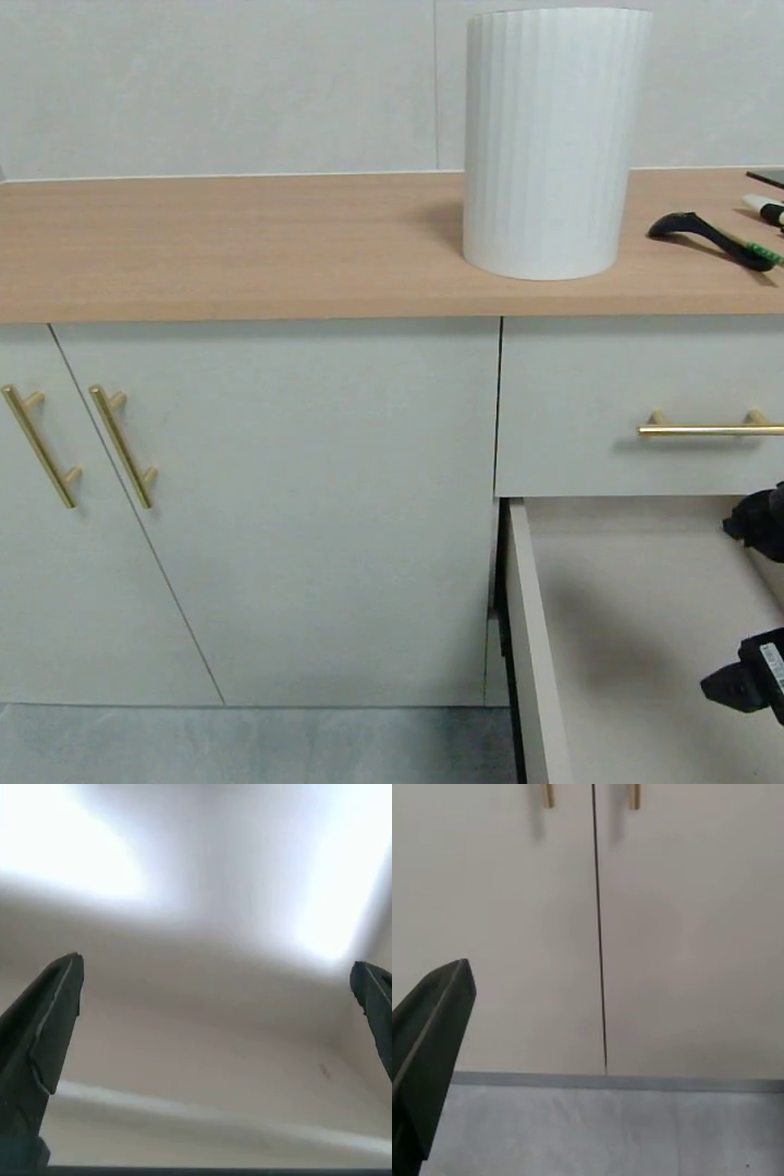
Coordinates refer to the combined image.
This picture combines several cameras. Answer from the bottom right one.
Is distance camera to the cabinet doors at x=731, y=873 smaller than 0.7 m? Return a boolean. True
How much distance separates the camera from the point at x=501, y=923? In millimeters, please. Roughly 572 mm.
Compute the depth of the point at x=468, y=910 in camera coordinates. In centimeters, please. Roughly 56.3 cm.
